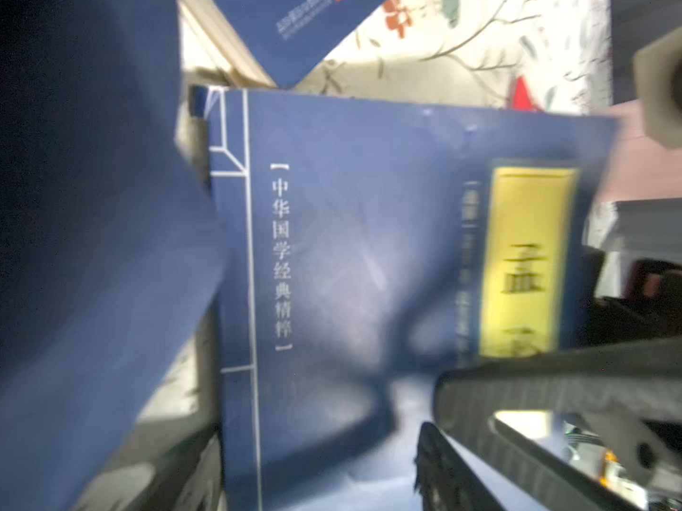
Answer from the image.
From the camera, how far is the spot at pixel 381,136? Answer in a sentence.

Its depth is about 9.5 cm.

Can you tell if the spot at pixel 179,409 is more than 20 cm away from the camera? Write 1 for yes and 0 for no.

0

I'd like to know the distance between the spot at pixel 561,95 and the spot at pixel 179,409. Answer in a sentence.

I get 34.0 cm.

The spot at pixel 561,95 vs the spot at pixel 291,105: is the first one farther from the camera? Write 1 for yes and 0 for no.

1

